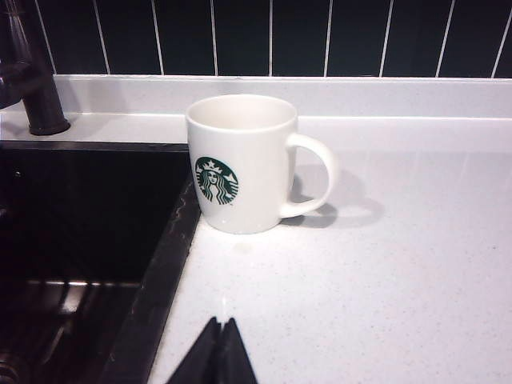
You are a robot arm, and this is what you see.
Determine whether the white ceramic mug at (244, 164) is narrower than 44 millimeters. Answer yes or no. No
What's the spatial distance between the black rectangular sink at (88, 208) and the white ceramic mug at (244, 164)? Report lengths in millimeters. 295 millimeters
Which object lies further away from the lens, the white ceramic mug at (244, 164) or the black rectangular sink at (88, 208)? The black rectangular sink
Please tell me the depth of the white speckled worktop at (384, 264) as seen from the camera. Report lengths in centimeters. 26.4 centimeters
